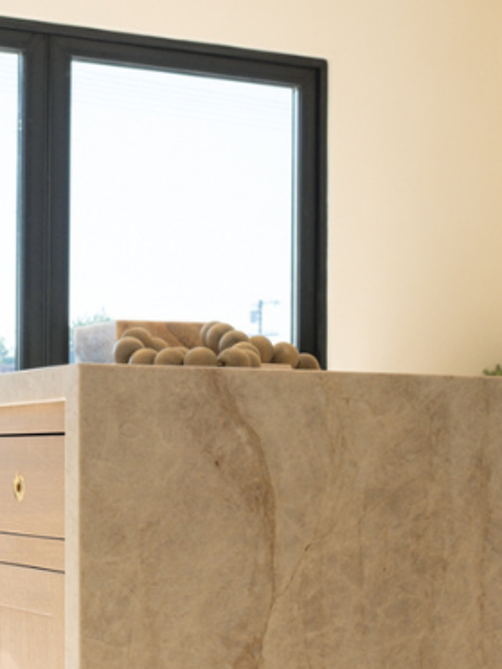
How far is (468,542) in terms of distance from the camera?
173 cm

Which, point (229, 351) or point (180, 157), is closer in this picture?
point (229, 351)

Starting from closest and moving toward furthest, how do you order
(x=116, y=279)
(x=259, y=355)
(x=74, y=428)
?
(x=74, y=428) → (x=259, y=355) → (x=116, y=279)

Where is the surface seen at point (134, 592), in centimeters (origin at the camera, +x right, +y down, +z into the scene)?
(-13, 28, 150)

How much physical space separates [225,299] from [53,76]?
2.59ft

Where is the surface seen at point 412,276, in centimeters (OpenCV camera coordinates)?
(49, -17, 438)

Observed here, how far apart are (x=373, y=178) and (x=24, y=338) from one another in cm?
121

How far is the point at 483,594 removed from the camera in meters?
1.74

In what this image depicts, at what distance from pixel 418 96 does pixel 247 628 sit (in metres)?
3.09

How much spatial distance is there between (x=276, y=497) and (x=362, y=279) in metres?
2.73

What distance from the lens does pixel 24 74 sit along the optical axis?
3891 mm

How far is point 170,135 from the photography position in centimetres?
411

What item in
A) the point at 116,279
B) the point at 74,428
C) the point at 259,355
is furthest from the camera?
the point at 116,279

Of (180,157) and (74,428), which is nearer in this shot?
(74,428)

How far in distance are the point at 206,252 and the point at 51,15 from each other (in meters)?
0.78

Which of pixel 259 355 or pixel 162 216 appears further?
pixel 162 216

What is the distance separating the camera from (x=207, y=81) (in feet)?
13.8

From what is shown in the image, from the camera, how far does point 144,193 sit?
4.04 m

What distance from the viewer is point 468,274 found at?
4480 mm

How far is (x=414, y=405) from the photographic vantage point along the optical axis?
1.71 meters

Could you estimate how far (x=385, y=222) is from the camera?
4.35 meters

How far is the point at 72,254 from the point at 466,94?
1.41 m

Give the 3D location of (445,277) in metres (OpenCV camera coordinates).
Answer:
(0.60, -0.17, 4.43)
